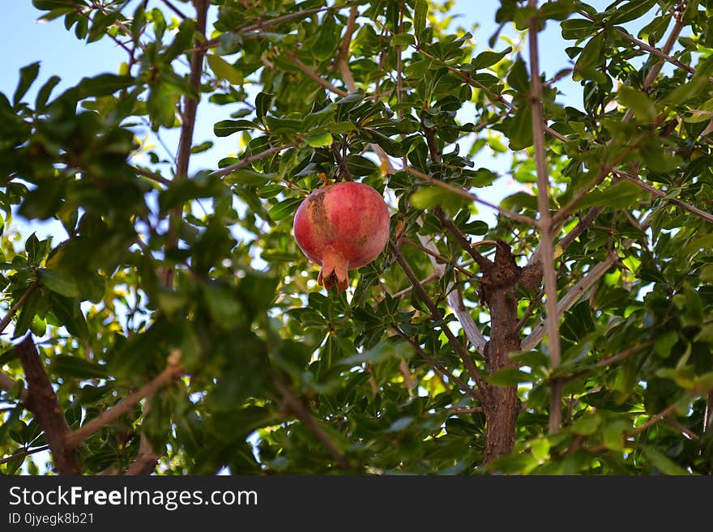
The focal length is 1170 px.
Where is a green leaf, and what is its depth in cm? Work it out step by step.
Position in the image: (612, 197)
Edges: (577, 205), (640, 191)
Size in pixels = sqrt((640 - 577)^2 + (205 - 191)^2) = 65 px
Real size: about 5.4 cm
Depth = focal length * real size / size in pixels = 1170 * 5.4 / 65 = 97.2 cm
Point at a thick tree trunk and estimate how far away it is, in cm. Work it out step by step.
Position in the image: (501, 351)
Edges: (500, 455), (503, 243)
Size in pixels = sqrt((503 - 500)^2 + (455 - 243)^2) = 212 px
Real size: about 23.1 cm
Depth = focal length * real size / size in pixels = 1170 * 23.1 / 212 = 127.5 cm
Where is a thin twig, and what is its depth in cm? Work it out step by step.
Position in the image: (437, 317)
Edges: (389, 241), (483, 387)
Size in pixels = sqrt((483 - 389)^2 + (387 - 241)^2) = 174 px
Real size: about 19.4 cm
Depth = focal length * real size / size in pixels = 1170 * 19.4 / 174 = 130.4 cm
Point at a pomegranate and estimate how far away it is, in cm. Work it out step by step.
Position in the image: (342, 229)
Edges: (319, 284), (361, 183)
Size in pixels = sqrt((361 - 319)^2 + (284 - 183)^2) = 109 px
Real size: about 11.0 cm
Depth = focal length * real size / size in pixels = 1170 * 11.0 / 109 = 118.1 cm
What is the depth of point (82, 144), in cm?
86.0
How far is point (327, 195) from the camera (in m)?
1.169
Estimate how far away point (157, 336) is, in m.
0.852
